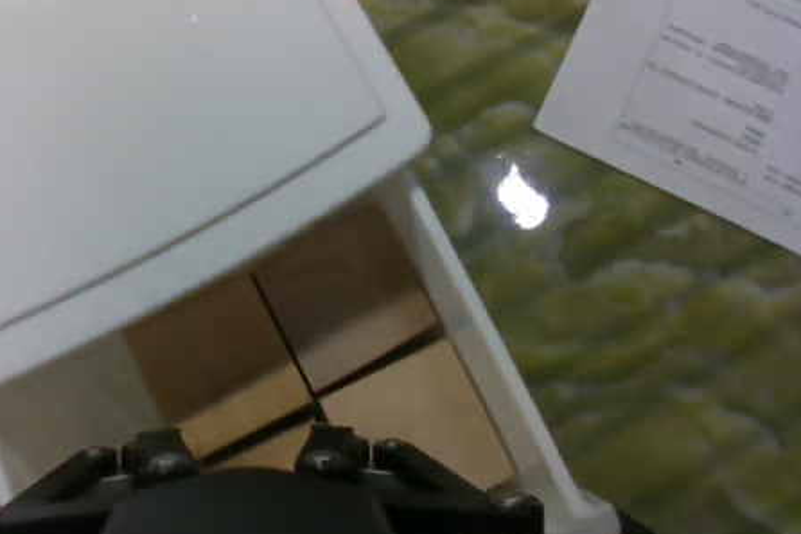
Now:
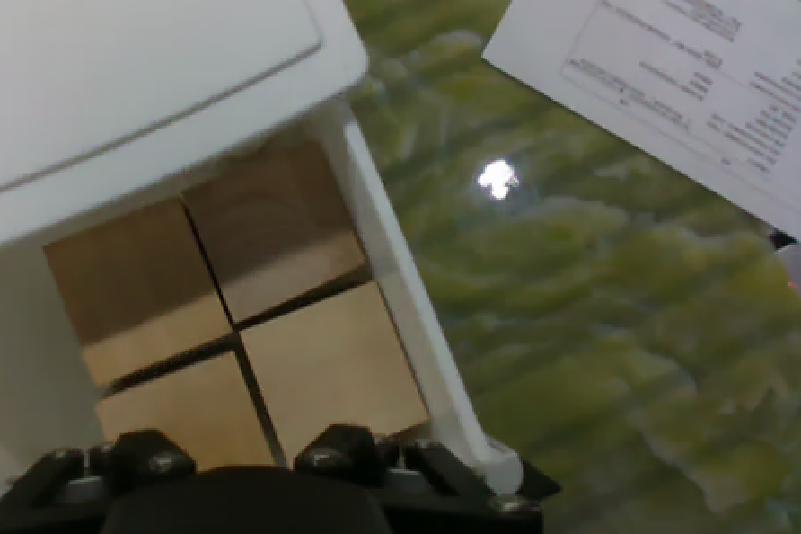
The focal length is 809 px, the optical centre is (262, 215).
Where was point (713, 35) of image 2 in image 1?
[762, 88]
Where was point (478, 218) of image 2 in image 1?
[545, 286]
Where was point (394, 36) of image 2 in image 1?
[444, 112]
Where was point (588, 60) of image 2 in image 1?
[639, 121]
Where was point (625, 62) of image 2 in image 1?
[676, 120]
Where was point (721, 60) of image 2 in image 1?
[771, 112]
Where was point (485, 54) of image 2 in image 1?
[536, 124]
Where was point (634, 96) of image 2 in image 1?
[688, 154]
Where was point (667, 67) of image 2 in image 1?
[718, 123]
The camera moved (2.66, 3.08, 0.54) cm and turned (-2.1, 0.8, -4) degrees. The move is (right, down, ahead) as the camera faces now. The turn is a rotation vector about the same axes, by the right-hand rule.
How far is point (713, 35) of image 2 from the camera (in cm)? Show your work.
Same point in image 1: (762, 88)
Lens distortion: small
With the camera's turn undone = (762, 88) rotated by (2.1, -0.8, 4) degrees = (758, 93)
Shift in y = 93 − 35 = 58 px
Pixels from centre = 93 − 215 = -122 px
Depth = (focal length × move down − pixels from centre × move ahead) ÷ shift = (809 × 3.08 − (-122) × 0.54) ÷ 58 = (2491.72 − (-65.88)) ÷ 58 = 2557.6 ÷ 58 = 44.1 cm
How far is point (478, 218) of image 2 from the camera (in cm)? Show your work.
Same point in image 1: (545, 286)
Lens distortion: small
With the camera's turn undone = (545, 286) rotated by (2.1, -0.8, 4) degrees = (527, 275)
Shift in y = 275 − 218 = 57 px
Pixels from centre = 275 − 215 = 60 px
Depth = (focal length × move down − pixels from centre × move ahead) ÷ shift = (809 × 3.08 − 60 × 0.54) ÷ 57 = (2491.72 − 32.4) ÷ 57 = 2459.32 ÷ 57 = 43.1 cm
